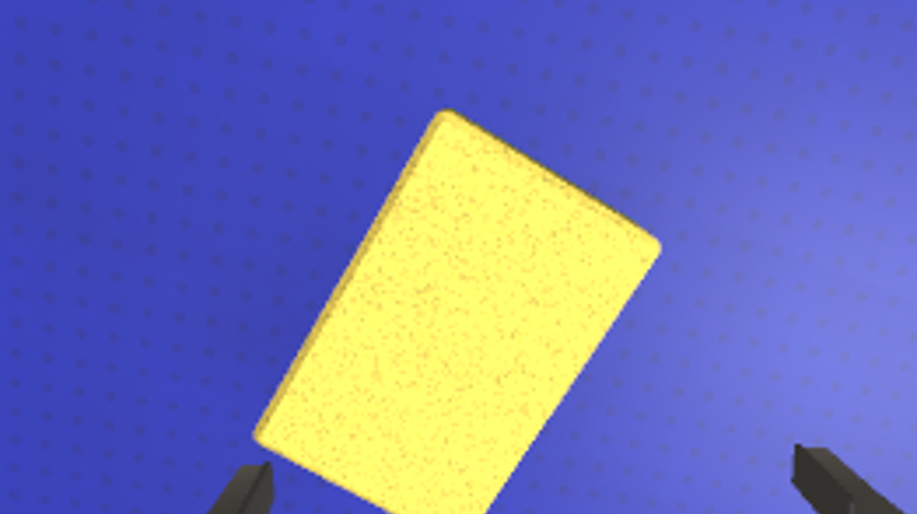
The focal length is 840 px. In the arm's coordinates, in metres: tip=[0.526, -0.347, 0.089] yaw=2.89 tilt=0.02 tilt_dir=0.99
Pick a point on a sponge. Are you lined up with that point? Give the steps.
Sponge: at (456, 330)
Where the gripper would land: (519, 382)
Error right in the picture ≈ -0.014 m
Error up in the picture ≈ 0.013 m
Picture right, in the arm's axes = (cos(yaw), sin(yaw)) = (cos(2.89), sin(2.89)) = (-0.969, 0.249)
Picture up, in the arm's axes = (-sin(yaw), cos(yaw)) = (-0.249, -0.969)
Move = error right × picture right + error up × picture up = -0.014 × (-0.969, 0.249) + 0.013 × (-0.249, -0.969) = (0.010, -0.016) m
New position = tip + move = (0.526, -0.347) + (0.010, -0.016) = (0.536, -0.363) m
Length of the move = √(0.010² + (-0.016)²) = 0.019 m
Lined up (within 0.02 m)? 0.019 < 0.02, so yes
